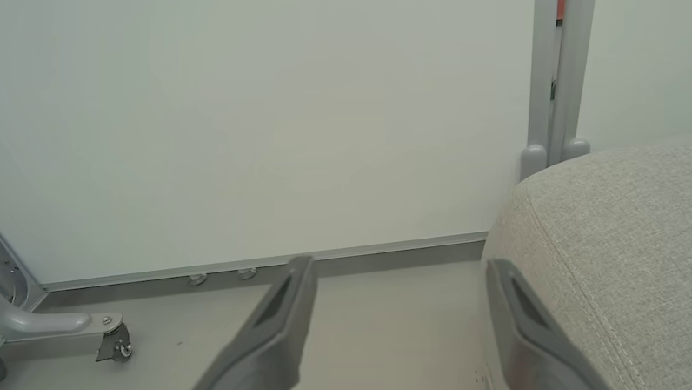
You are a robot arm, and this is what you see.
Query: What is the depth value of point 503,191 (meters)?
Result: ~0.714 meters
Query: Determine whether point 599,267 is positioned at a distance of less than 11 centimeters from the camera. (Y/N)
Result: N
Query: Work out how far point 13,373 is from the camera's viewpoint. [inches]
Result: ~31.1 inches
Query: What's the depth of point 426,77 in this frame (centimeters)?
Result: ~63.2 centimeters
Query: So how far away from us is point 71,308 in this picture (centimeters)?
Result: ~92.4 centimeters
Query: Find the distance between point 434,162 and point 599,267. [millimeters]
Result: ~431 millimeters
